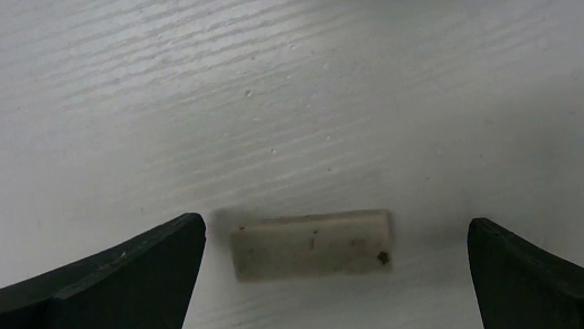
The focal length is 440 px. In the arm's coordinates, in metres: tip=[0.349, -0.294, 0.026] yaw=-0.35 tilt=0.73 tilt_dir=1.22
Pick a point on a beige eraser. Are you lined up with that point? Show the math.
Beige eraser: pixel (345, 243)
Going straight down, the gripper lands at: (332, 224)
Offset right in the picture ~ 0.004 m
Offset up in the picture ~ -0.005 m
Picture right, in the arm's axes = (cos(yaw), sin(yaw)) = (cos(-0.35), sin(-0.35)) = (0.939, -0.343)
Picture up, in the arm's axes = (-sin(yaw), cos(yaw)) = (0.343, 0.939)
Move = offset right * picture right + offset up * picture up = 0.004 * (0.939, -0.343) + (-0.005) * (0.343, 0.939) = (0.002, -0.006) m
New position = tip + move = (0.349, -0.294) + (0.002, -0.006) = (0.351, -0.300) m
Length of the move = sqrt(0.002**2 + (-0.006)**2) = 0.006 m
Lined up (within 0.02 m)? 0.006 < 0.02, so yes
